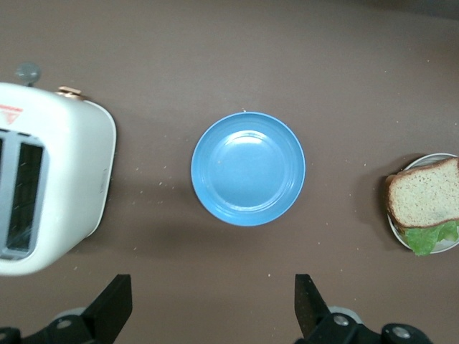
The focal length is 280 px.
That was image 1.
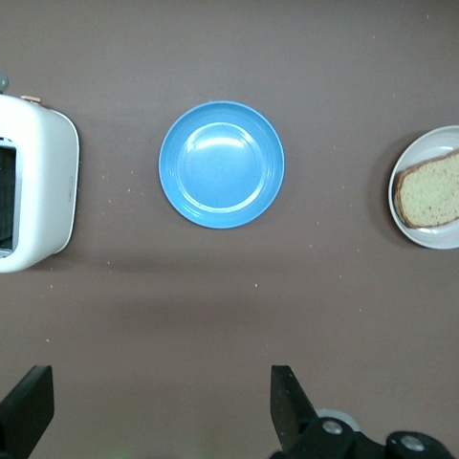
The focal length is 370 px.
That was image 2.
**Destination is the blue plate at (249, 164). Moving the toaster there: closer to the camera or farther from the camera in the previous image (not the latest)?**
farther

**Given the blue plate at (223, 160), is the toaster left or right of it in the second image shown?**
left

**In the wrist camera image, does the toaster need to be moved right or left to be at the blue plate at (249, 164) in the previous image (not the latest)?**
right

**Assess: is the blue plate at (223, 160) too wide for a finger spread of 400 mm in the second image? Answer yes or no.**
no

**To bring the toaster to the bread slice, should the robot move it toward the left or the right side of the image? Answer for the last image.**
right

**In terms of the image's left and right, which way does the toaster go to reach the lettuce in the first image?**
right

